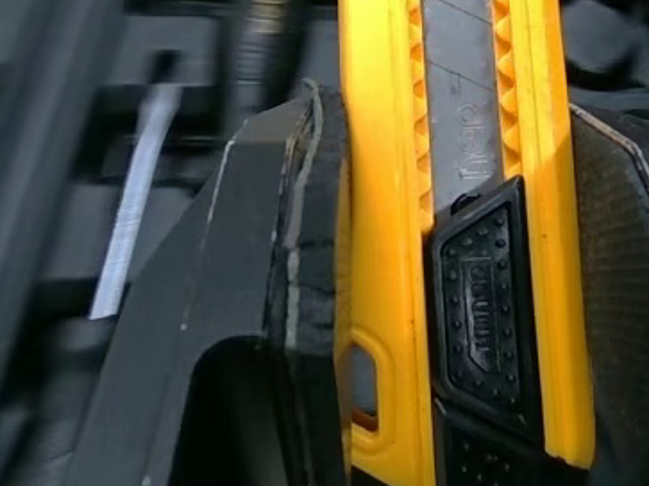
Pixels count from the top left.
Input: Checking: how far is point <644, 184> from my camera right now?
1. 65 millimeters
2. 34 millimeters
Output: 1
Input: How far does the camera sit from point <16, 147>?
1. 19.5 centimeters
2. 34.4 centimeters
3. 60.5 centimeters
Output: 1
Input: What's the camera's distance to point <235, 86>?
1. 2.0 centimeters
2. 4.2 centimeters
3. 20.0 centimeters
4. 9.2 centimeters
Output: 3
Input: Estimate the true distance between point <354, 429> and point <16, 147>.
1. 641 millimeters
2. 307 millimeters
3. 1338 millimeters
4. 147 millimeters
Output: 4
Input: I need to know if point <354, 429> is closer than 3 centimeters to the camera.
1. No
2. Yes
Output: 1
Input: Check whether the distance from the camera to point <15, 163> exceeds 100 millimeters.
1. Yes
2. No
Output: 1
